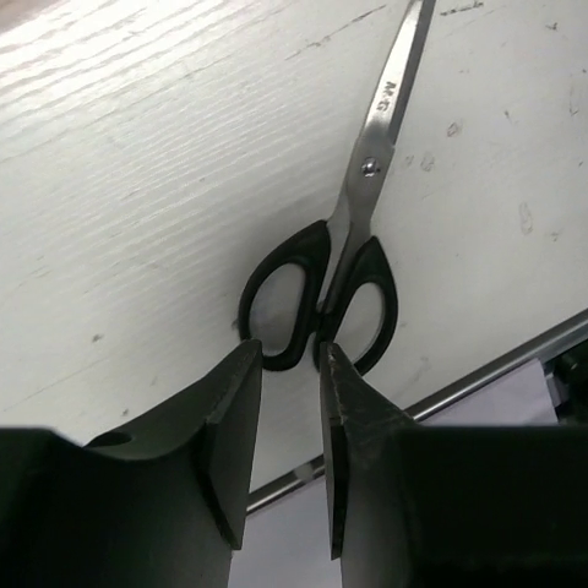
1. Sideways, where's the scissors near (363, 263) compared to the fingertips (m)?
About 0.027 m right.
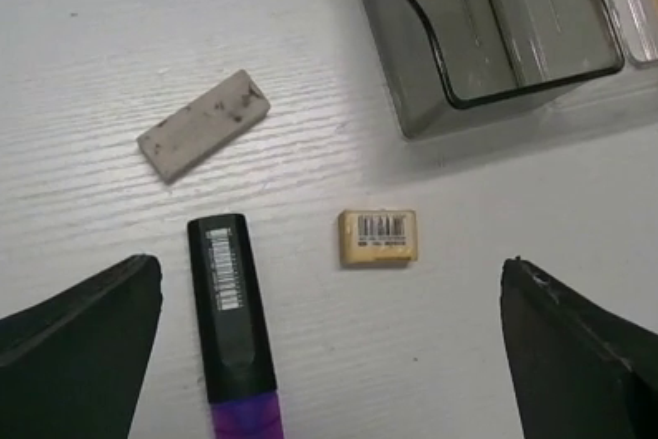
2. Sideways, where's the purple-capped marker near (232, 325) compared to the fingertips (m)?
About 0.041 m left.
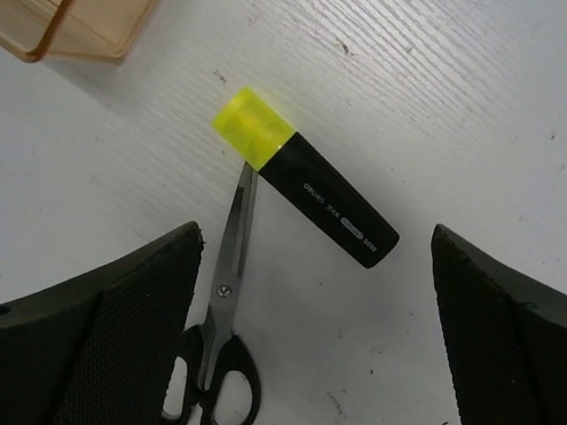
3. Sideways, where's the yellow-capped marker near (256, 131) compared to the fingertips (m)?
About 0.030 m left.
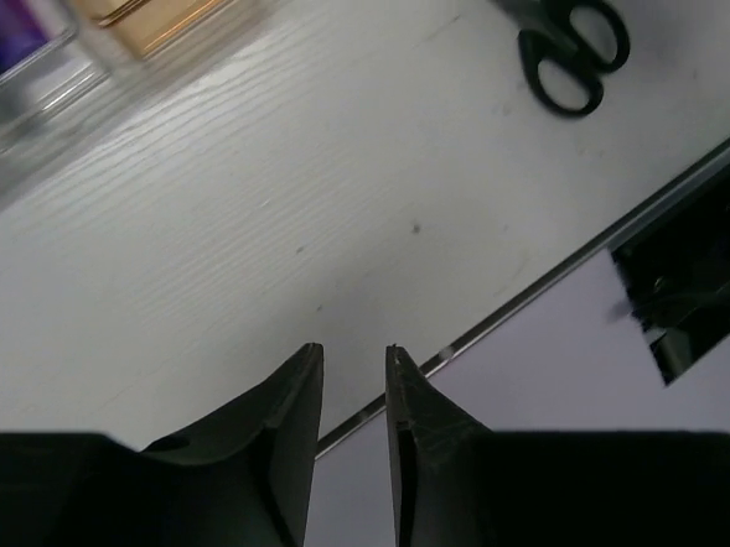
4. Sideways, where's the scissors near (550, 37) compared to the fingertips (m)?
About 0.105 m right.
